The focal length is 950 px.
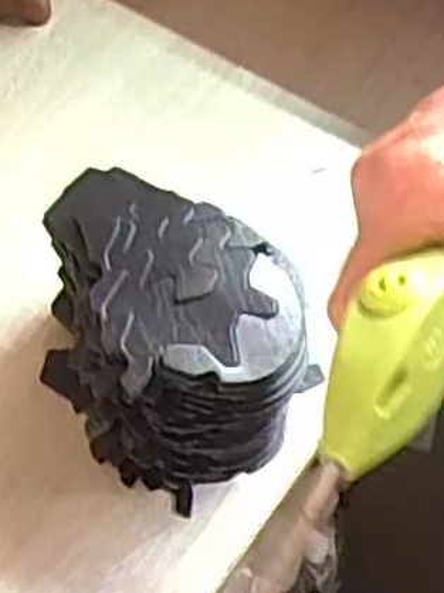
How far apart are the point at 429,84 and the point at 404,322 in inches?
21.70

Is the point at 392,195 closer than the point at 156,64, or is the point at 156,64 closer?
the point at 392,195

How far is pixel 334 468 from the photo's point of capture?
0.873 ft

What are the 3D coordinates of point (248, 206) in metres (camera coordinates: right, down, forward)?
(0.019, -0.065, 0.718)

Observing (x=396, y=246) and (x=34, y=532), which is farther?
(x=34, y=532)

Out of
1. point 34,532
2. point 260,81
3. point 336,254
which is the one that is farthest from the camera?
point 260,81

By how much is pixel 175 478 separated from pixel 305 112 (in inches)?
12.45

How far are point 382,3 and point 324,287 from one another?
0.852 ft

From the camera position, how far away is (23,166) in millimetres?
724

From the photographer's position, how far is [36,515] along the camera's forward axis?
0.551 meters

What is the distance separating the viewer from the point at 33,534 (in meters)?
0.545

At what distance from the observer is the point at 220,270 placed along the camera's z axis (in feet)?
1.662

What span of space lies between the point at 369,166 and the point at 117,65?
50.3 cm

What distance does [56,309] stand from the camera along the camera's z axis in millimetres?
621

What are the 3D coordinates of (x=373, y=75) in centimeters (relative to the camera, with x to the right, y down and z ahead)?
(11.7, -17.1, 78.6)

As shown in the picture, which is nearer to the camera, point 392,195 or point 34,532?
point 392,195

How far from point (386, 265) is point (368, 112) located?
50.4cm

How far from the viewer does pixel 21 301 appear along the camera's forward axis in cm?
64.4

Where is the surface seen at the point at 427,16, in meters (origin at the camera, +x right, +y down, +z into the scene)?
(0.161, -0.220, 0.807)

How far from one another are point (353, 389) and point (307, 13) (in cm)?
59.5

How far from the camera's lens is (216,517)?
1.834 feet

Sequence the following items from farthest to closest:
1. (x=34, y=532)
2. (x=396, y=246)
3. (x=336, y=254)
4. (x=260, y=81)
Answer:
(x=260, y=81), (x=336, y=254), (x=34, y=532), (x=396, y=246)

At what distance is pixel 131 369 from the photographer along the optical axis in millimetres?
472
